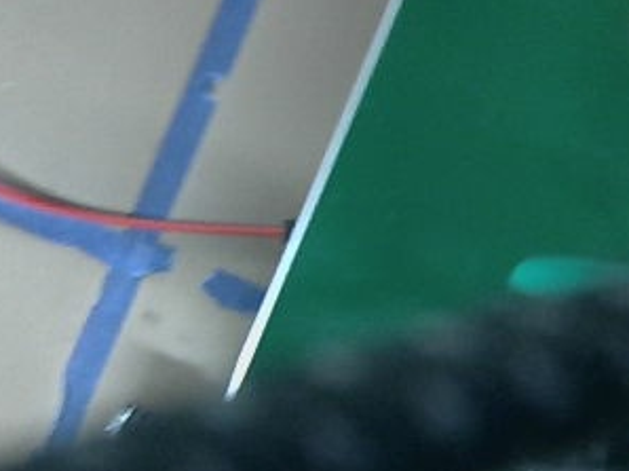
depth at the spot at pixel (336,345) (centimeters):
21.0
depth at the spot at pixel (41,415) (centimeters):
29.1
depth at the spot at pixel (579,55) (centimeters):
20.5
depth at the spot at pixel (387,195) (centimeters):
20.9
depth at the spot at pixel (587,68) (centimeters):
20.5
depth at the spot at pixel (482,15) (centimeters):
20.7
